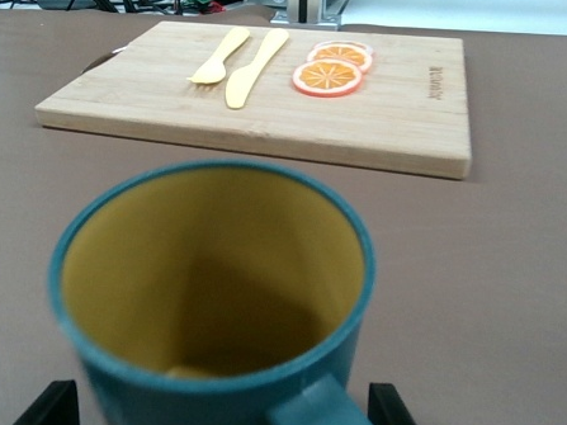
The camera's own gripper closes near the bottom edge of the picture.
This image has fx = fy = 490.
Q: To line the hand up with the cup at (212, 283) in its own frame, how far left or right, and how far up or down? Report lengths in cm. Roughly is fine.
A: left 1, up 4
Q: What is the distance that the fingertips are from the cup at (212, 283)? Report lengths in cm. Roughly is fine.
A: 5
